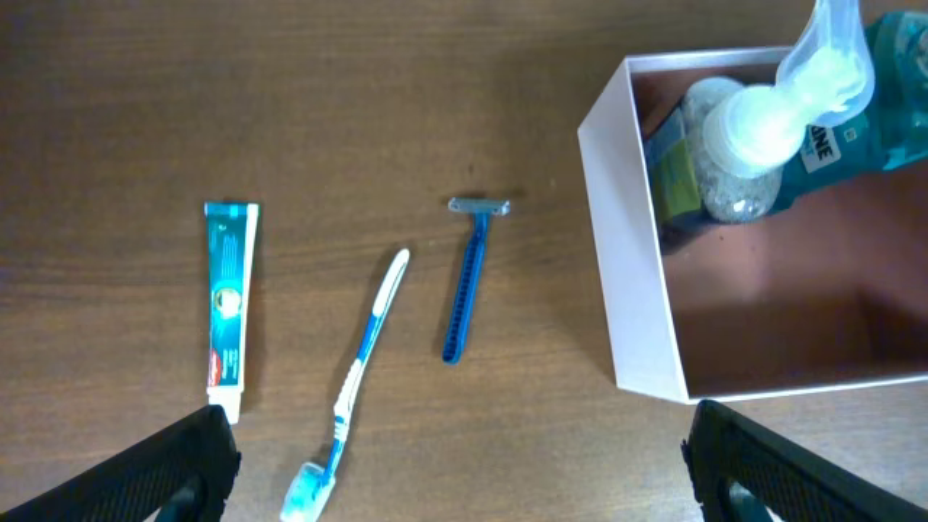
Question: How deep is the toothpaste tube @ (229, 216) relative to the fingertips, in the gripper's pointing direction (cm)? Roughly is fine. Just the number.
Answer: 23

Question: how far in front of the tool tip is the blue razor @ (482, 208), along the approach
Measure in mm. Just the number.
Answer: 243

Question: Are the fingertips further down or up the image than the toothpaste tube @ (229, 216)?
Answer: down

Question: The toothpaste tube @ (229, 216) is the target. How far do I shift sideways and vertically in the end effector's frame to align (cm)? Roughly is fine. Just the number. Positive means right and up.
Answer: -16, -4

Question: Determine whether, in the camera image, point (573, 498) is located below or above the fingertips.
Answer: below

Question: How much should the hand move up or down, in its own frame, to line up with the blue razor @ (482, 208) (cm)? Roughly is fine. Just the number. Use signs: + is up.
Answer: -4

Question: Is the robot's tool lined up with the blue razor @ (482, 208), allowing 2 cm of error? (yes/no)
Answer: no

